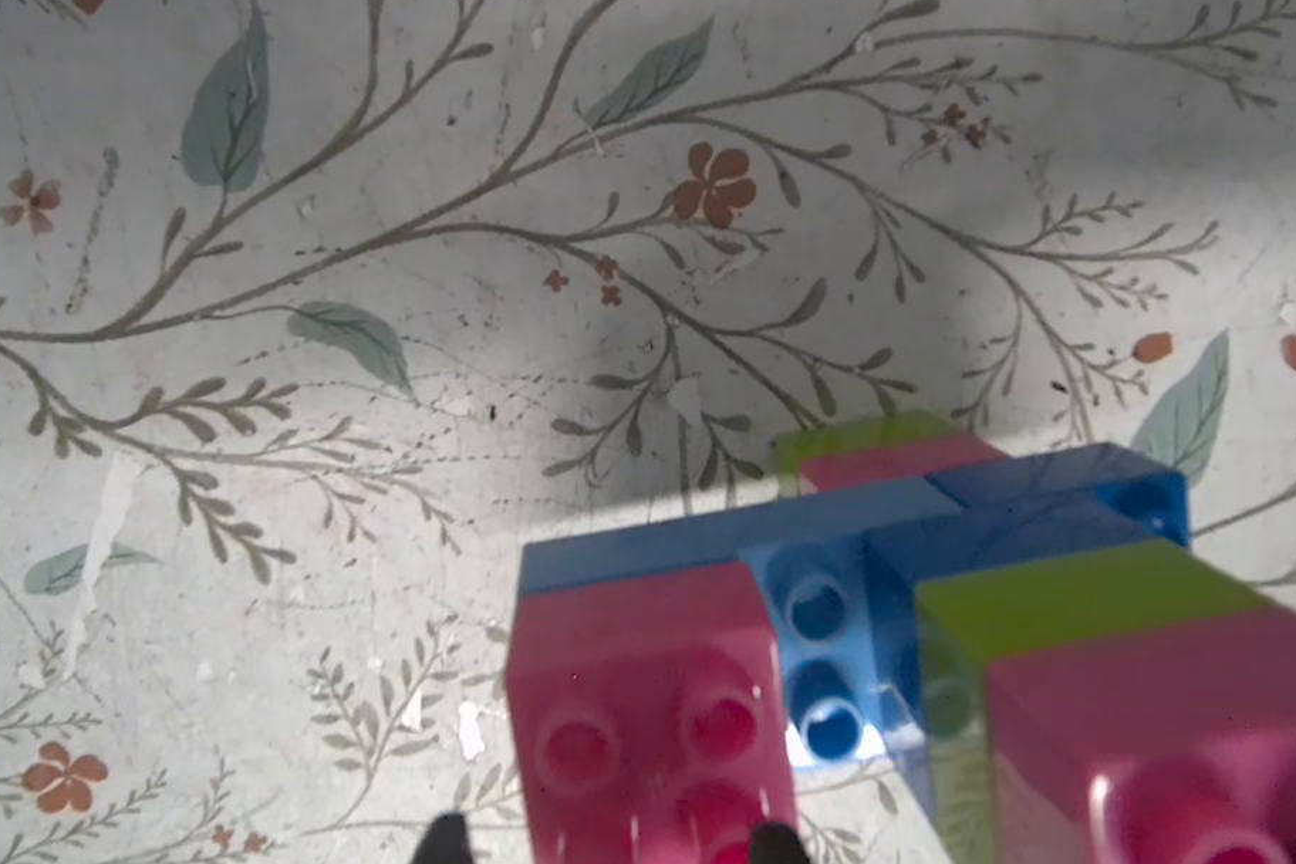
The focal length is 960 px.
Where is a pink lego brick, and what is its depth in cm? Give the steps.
Position in the image: (647, 678)
Edge pixels: (521, 770), (783, 727)
Apparent span = sqrt((783 - 521)^2 + (770 - 727)^2) = 266 px
Physical span: about 3.0 cm
Distance = focal length * physical span / apparent span = 960 * 3.0 / 266 = 10.8 cm
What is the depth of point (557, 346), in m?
0.185
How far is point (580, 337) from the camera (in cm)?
18.5
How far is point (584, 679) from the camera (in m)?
0.108
